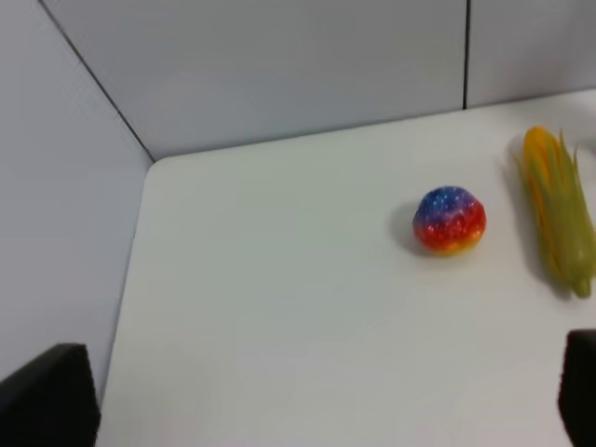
[INFO] sensor-to-surface at (510,389) distance: 18.8 inches
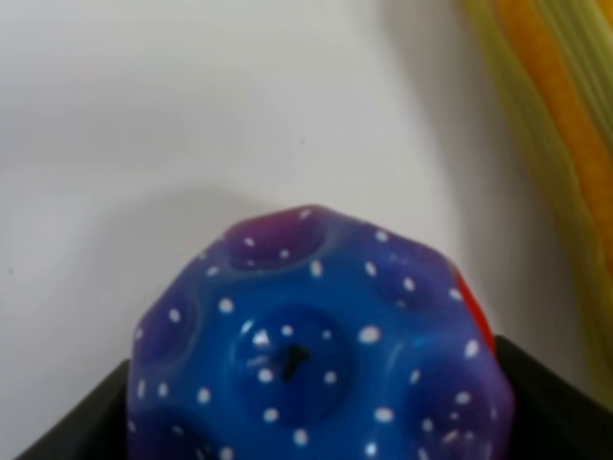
[INFO] sensor-to-surface at (534,264) distance: 5.0 inches
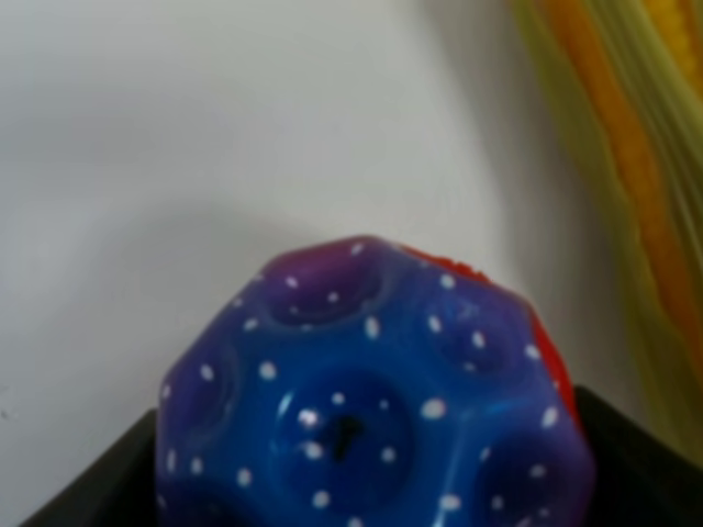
[INFO] sensor-to-surface at (430,55) distance: 5.8 inches
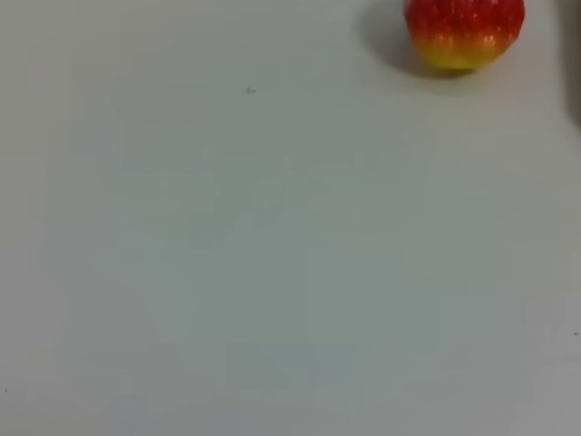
[INFO] sensor-to-surface at (377,296) distance: 16.6 inches
